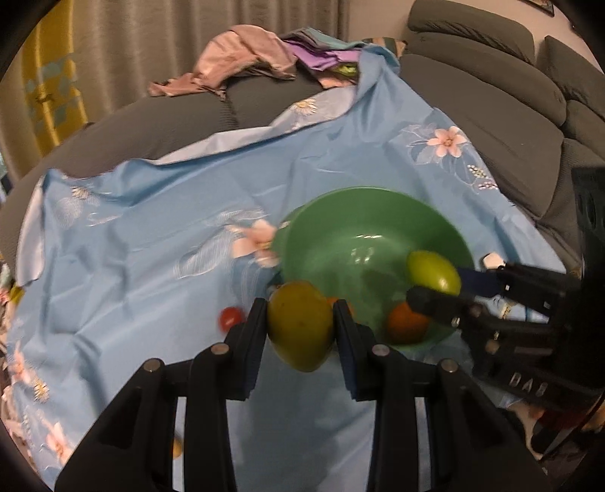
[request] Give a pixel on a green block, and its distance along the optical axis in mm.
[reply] not in this picture
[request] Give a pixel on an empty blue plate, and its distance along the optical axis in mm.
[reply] not in frame
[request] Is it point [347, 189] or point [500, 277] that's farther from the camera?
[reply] point [347, 189]
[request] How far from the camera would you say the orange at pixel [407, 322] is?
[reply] 205 mm
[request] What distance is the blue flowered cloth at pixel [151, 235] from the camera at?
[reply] 334 mm
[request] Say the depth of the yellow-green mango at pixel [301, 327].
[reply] 96 mm
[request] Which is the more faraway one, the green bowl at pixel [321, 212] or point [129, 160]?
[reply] point [129, 160]
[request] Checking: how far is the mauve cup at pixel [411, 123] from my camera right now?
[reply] can't see any mauve cup
